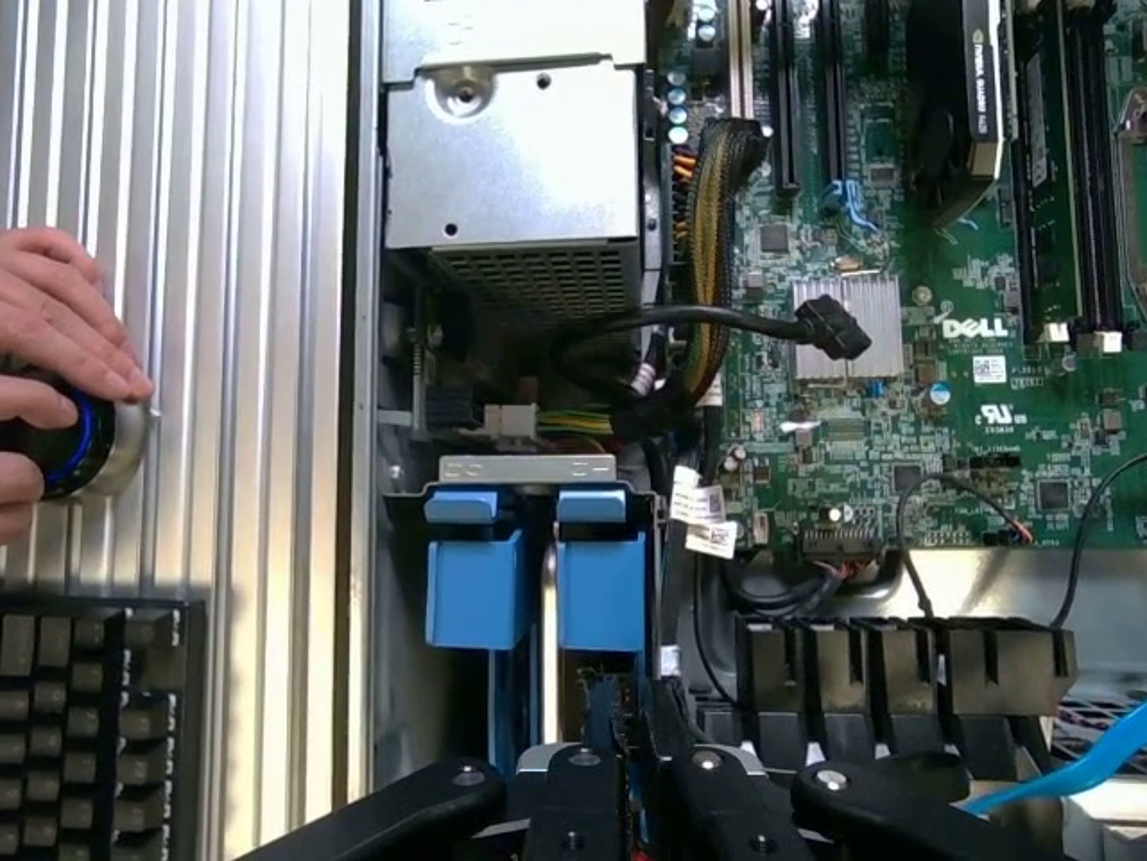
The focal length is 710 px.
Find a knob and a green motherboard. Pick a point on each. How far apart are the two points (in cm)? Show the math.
Knob: pixel (94, 456), depth ≈ 33.4 cm
Green motherboard: pixel (1006, 411), depth ≈ 29.6 cm
Offset in the image plane ≈ 41.3 cm
Depth offset = 33.4 - 29.6 = 3.8 cm
Straight-line distance = √(offset in the image plane² + depth offset²) = √(41.3² + 3.8²) = 41.5 cm
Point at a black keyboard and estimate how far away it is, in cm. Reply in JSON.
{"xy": [101, 677], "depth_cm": 31.2}
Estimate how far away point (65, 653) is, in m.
0.314
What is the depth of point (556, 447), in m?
0.245
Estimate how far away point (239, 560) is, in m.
0.349
